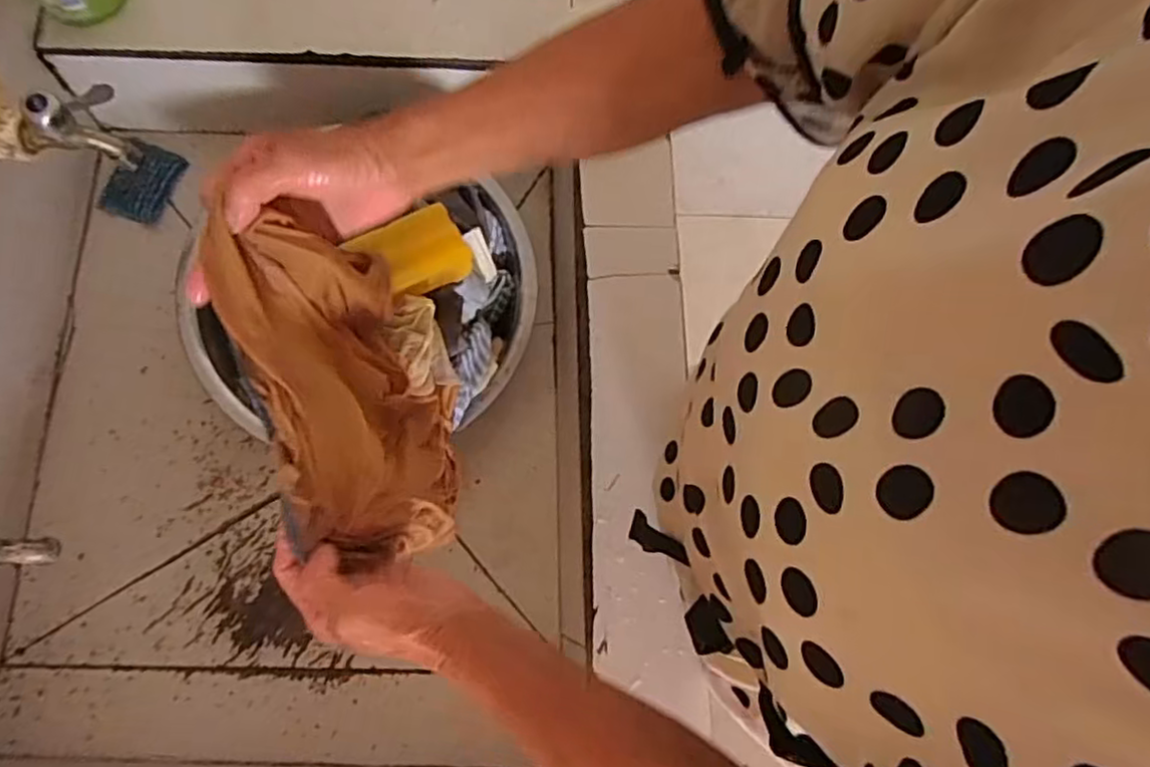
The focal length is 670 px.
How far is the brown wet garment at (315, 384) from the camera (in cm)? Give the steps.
Endpoints: (286, 205), (406, 556)
True span ~ 26.3 cm
Apparent span = sqrt((406 - 286)**2 + (556 - 205)**2) = 371 px
Distance = focal length * true span / apparent span = 670 * 26.3 / 371 = 47.5 cm
